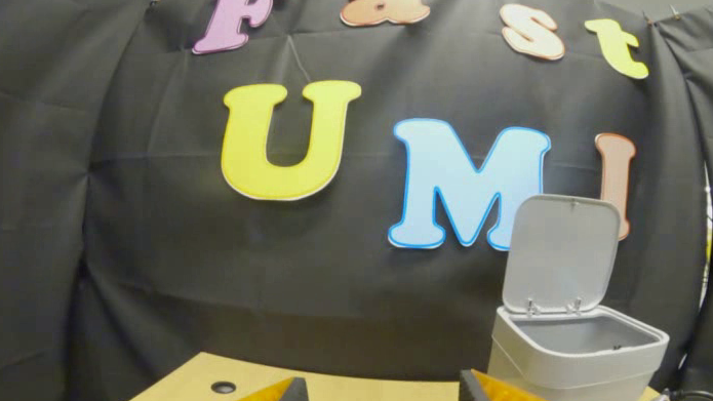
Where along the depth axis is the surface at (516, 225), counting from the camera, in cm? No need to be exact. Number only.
46
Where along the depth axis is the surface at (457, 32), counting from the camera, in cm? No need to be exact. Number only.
78
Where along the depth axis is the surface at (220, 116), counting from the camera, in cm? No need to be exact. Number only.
79
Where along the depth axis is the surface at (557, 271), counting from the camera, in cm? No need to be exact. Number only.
45
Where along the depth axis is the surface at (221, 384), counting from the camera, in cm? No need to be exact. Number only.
60
